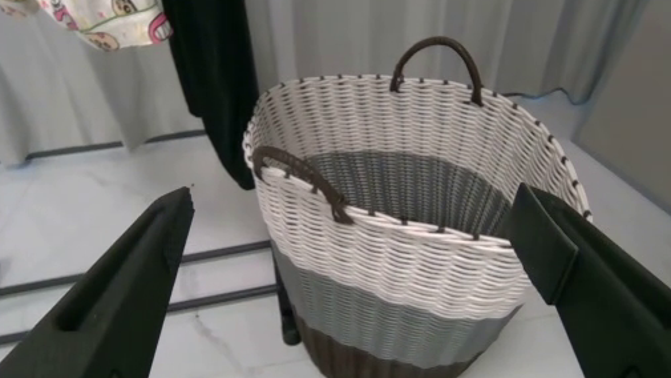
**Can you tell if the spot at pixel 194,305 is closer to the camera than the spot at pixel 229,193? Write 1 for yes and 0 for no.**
1

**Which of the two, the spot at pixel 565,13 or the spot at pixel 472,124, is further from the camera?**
The spot at pixel 565,13

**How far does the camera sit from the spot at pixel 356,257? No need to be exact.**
0.5 meters

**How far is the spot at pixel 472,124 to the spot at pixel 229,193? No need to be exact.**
0.8 meters

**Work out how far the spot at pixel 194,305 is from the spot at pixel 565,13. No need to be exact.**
1.4 meters

